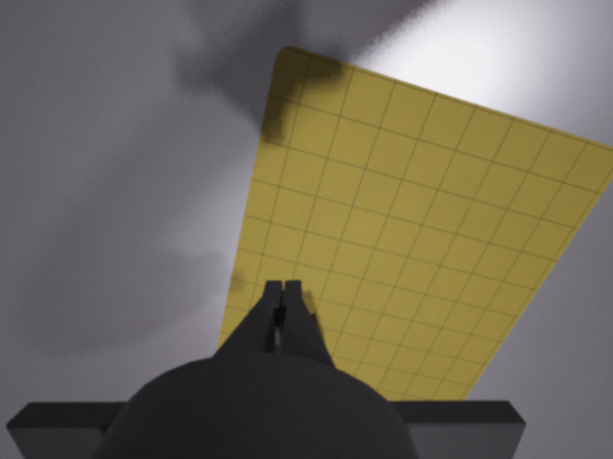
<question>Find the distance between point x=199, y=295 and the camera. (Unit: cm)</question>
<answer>25.5</answer>
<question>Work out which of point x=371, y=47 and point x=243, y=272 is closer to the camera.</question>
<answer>point x=371, y=47</answer>
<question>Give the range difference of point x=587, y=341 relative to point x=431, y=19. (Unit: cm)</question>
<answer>10.0</answer>
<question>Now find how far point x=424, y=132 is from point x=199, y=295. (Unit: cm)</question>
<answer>26.3</answer>
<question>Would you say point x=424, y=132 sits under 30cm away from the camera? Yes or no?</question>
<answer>yes</answer>
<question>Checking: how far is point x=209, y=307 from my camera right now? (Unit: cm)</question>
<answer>26.0</answer>
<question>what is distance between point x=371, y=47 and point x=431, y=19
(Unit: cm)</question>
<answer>4.5</answer>
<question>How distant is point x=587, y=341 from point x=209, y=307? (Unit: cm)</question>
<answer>41.9</answer>
